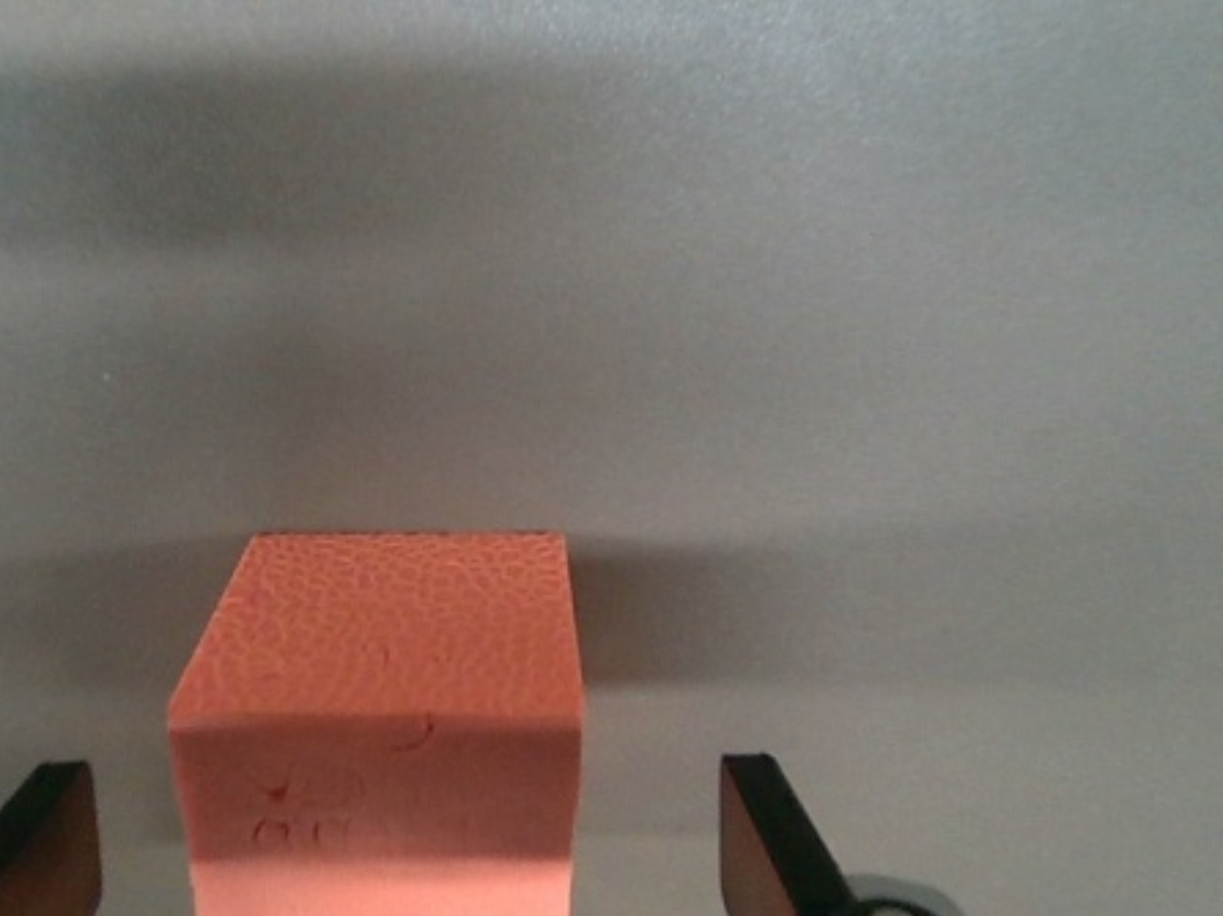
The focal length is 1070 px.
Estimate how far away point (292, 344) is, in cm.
18.7
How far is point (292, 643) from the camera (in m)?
0.158
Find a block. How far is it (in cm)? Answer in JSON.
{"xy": [379, 695], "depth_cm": 14.5}
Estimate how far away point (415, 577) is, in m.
0.180
